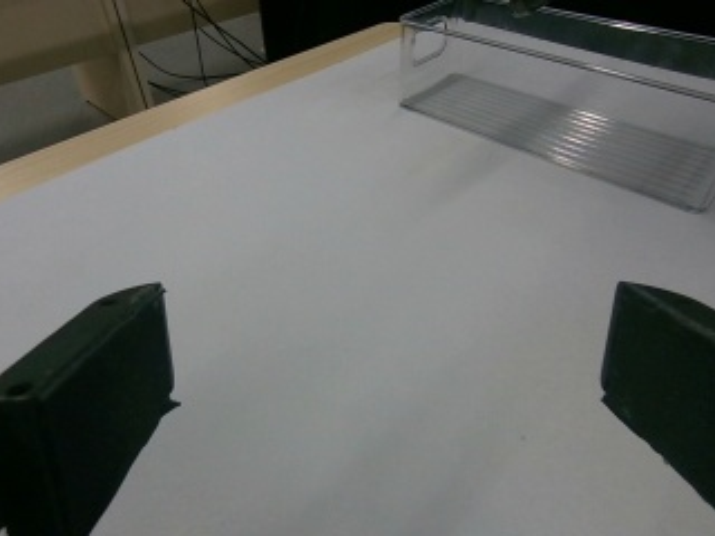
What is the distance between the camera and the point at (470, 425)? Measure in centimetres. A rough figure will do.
Somewhere near 21 centimetres.
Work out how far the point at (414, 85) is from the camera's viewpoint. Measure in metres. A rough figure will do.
The depth is 0.43 metres.
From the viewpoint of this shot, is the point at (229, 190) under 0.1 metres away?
No.
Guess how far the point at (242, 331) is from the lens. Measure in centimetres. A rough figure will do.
The point at (242, 331) sits about 25 centimetres away.
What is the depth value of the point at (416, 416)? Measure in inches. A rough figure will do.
Estimated at 8 inches.
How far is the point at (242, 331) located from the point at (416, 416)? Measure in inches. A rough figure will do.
Estimated: 4 inches.
